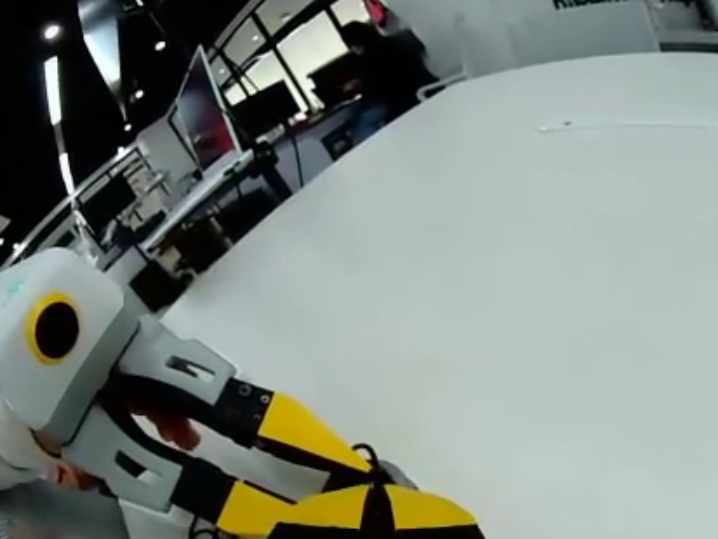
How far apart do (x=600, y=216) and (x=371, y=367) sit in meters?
0.190

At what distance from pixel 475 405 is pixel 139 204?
4.014 m

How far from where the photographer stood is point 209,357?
15.2 centimetres

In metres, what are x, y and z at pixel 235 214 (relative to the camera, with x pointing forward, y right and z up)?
(2.490, -0.873, 0.397)

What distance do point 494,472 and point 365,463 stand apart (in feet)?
0.174

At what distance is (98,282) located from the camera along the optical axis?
127 millimetres

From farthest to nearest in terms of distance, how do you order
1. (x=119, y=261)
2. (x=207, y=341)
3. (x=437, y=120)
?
(x=119, y=261)
(x=437, y=120)
(x=207, y=341)

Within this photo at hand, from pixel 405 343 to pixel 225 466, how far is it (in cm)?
14.2

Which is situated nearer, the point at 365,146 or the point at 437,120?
the point at 437,120

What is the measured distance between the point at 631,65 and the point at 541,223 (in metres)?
0.640

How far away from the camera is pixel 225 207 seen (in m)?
2.524

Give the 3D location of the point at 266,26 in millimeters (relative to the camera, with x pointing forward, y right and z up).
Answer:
(3199, -995, 2588)

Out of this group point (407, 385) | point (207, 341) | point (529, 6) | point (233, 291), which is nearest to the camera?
point (407, 385)

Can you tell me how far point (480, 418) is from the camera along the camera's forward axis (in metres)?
0.150

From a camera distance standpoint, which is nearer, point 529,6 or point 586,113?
point 586,113

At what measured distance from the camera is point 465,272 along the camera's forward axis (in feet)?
0.798

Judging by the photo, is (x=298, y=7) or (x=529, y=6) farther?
(x=298, y=7)

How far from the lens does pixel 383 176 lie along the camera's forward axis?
1.651ft

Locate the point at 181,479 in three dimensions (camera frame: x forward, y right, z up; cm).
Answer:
(11.3, -7.0, -7.9)

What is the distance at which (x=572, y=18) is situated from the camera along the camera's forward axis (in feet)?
4.365

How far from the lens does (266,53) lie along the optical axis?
341.3cm

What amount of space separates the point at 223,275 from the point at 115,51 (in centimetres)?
44.8

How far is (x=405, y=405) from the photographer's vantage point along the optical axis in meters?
0.177
